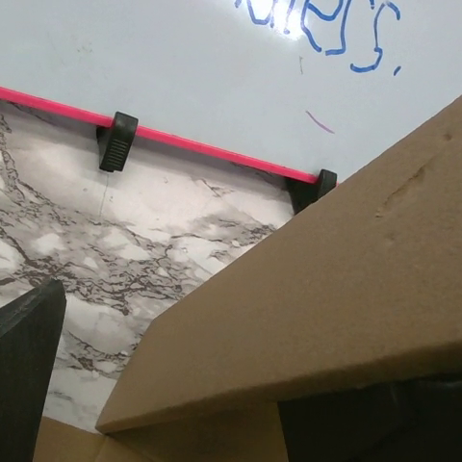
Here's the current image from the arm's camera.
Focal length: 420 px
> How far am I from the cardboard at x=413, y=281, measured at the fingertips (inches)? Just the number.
3.7
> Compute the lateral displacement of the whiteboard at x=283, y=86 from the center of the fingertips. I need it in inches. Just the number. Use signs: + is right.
2.9
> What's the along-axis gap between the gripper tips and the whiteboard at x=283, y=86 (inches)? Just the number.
6.3
